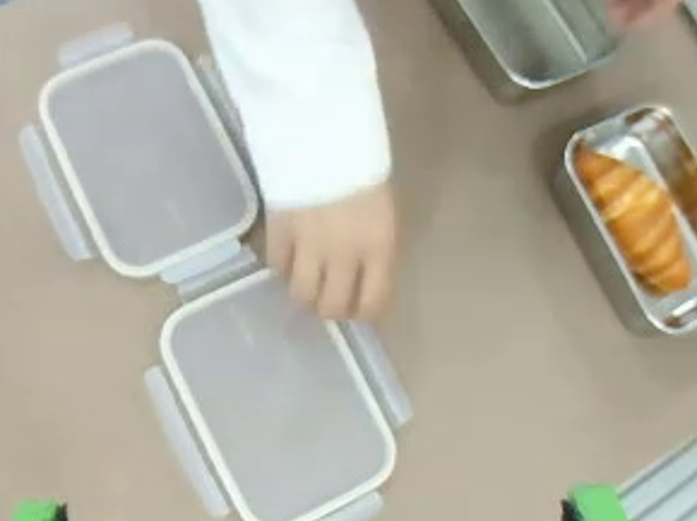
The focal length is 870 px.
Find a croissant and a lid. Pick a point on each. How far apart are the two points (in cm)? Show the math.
Croissant: at (635, 207), depth ≈ 69.5 cm
Lid: at (159, 183), depth ≈ 67.6 cm
Offset in the image plane ≈ 39.0 cm
Depth offset = 69.5 − 67.6 = 1.9 cm
Total distance = √(offset in the image plane² + depth offset²) = √(39.0² + 1.9²) = 39.0 cm
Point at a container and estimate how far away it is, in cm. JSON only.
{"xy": [522, 10], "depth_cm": 77.5}
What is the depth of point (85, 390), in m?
0.63
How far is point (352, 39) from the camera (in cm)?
54.1
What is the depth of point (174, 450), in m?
0.63
